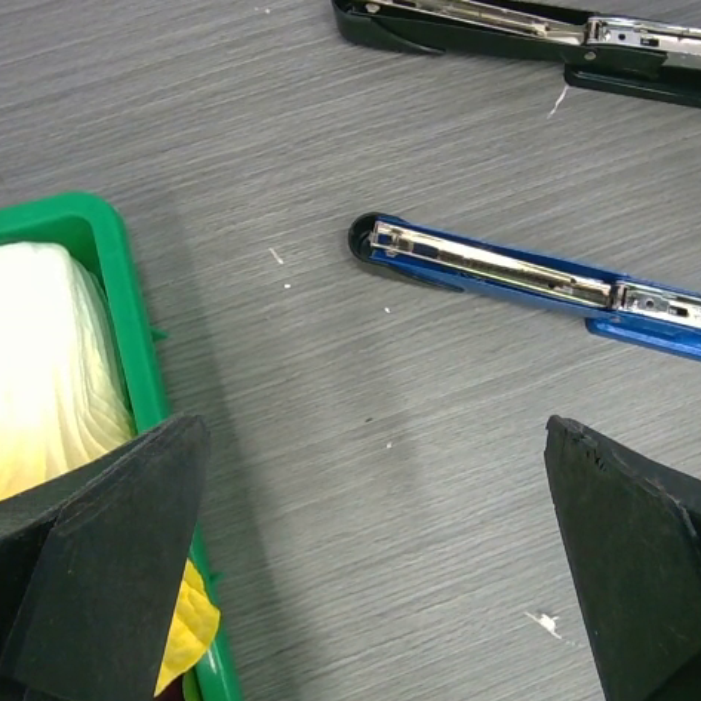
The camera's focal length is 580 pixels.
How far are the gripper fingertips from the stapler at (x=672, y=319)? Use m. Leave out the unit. 0.214
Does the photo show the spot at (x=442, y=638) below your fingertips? yes
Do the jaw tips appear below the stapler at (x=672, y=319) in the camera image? yes
